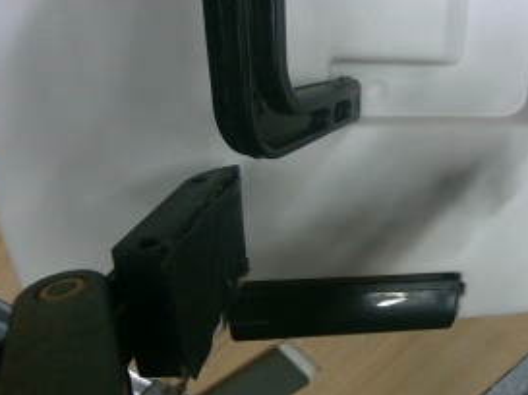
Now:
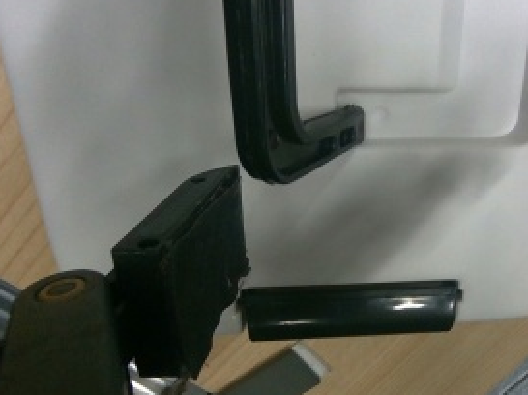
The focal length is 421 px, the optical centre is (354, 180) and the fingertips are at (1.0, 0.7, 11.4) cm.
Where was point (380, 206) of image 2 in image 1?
[377, 192]
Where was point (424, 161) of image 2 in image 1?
[425, 142]
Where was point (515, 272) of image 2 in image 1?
[521, 263]
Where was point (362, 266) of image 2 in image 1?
[358, 258]
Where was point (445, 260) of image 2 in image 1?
[447, 252]
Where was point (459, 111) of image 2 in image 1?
[464, 87]
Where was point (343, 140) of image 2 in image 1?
[338, 114]
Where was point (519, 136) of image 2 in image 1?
out of view
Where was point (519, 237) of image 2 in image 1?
[525, 227]
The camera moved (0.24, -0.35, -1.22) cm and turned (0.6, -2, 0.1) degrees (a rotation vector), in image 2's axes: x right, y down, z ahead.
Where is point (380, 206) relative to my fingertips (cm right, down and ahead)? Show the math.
Same point in image 1: (377, 192)
Lens distortion: small
Corrected for the turn = (377, 192) rotated by (-0.6, 2, -0.1) degrees = (392, 196)
Shift in x = 392 − 380 = 12 px
Pixels from centre = 392 − 354 = 38 px
Depth = (focal length × move right − pixels from centre × move ahead) / shift = (421 × 0.24 − 38 × (-1.22)) / 12 = (101.04 − (-46.36)) / 12 = 147.4 / 12 = 12.3 cm
Right of the camera = (x − centre x) × depth / focal length = (380 − 354) × 12.3 / 421 = 0.8 cm
Down from the camera = (y − centre y) × depth / focal length = (206 − 180) × 12.3 / 421 = 0.8 cm
From the fingertips = (right, down, depth) − fingertips = (0.8, 0.8, 12.3) − (1.0, 0.7, 11.4) = (-0.2, 0.1, 0.9) cm
Would the fingertips close on that exact spot? maybe
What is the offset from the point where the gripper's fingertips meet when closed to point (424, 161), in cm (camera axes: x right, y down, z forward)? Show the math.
Same point in image 1: (425, 142)
Lens distortion: small
Corrected for the turn = (425, 142) rotated by (-0.6, 2, -0.1) degrees = (440, 146)
Shift in x = 440 − 424 = 16 px
Pixels from centre = 440 − 354 = 86 px
Depth = (focal length × move right − pixels from centre × move ahead) / shift = (421 × 0.24 − 86 × (-1.22)) / 16 = (101.04 − (-104.92)) / 16 = 205.96 / 16 = 12.9 cm
Right of the camera = (x − centre x) × depth / focal length = (424 − 354) × 12.9 / 421 = 2.1 cm
Down from the camera = (y − centre y) × depth / focal length = (161 − 180) × 12.9 / 421 = -0.6 cm
From the fingertips = (right, down, depth) − fingertips = (2.1, -0.6, 12.9) − (1.0, 0.7, 11.4) = (1.1, -1.3, 1.5) cm
Would the fingertips close on that exact spot? no
